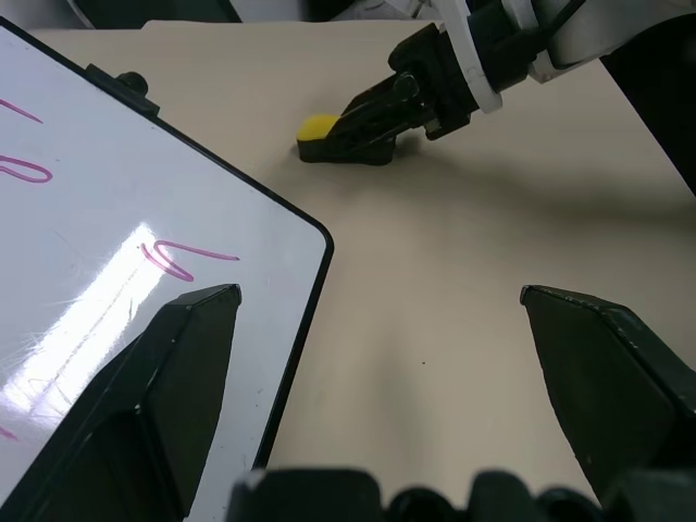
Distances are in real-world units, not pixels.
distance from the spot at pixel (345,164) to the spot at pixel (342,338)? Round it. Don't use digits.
fourteen centimetres
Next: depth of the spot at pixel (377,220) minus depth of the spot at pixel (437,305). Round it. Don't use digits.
four centimetres
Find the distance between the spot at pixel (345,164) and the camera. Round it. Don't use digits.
twenty-nine centimetres
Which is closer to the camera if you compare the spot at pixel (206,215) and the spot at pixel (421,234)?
the spot at pixel (206,215)
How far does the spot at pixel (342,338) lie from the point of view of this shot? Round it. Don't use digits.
nineteen centimetres
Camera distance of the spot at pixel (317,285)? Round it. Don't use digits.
twenty centimetres
